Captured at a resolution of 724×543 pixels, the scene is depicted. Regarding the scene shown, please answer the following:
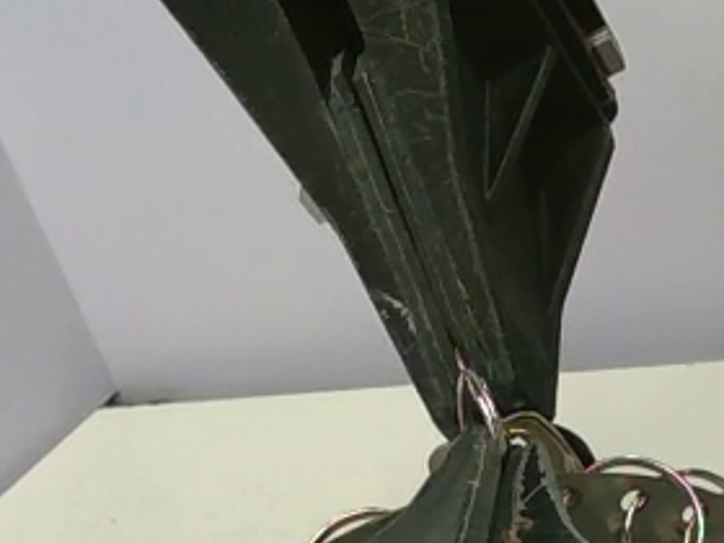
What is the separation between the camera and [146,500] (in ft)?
2.778

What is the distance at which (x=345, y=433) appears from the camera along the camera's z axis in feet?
2.776

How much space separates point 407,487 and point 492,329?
588mm

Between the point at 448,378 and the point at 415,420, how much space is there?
2.174 ft

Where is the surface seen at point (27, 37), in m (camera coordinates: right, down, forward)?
(-0.285, -0.201, 0.955)

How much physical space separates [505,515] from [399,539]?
0.013 m

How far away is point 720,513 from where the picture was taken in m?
0.160

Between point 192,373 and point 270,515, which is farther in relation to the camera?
point 192,373

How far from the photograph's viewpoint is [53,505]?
889mm

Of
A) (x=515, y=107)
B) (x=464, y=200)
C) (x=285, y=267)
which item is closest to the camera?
(x=464, y=200)

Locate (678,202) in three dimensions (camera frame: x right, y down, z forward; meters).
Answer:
(0.250, -0.055, 0.784)

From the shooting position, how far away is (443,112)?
171 millimetres

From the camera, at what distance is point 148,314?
3.425ft

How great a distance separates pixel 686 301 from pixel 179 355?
50.9 centimetres

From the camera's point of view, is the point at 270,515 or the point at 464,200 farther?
the point at 270,515

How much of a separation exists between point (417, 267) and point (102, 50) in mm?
809

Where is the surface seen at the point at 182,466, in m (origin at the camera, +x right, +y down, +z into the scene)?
(-0.148, 0.165, 0.881)

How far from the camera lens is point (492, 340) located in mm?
172

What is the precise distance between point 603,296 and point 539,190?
670 millimetres

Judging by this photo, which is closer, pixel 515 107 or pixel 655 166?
pixel 515 107

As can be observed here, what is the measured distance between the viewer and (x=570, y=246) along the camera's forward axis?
0.195 metres

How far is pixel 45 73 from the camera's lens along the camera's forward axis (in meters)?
0.964

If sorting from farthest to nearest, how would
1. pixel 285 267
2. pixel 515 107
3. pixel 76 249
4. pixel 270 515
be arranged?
pixel 76 249 → pixel 285 267 → pixel 270 515 → pixel 515 107
